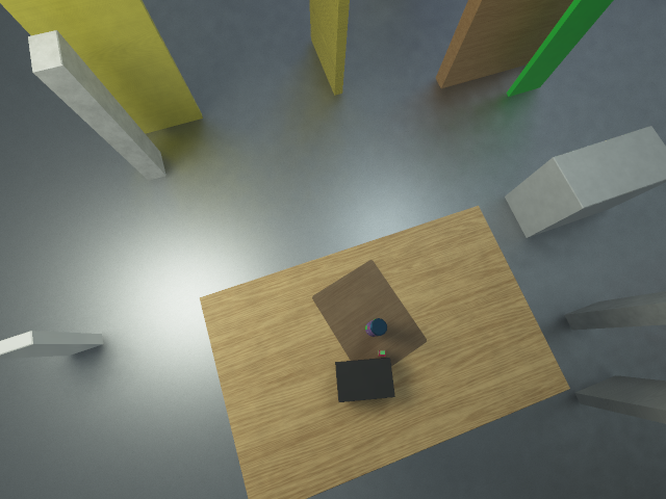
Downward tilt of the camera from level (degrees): 74 deg
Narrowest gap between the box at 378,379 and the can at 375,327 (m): 0.071m
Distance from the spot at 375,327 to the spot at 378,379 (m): 0.175m
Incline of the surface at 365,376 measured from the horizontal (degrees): 0 deg
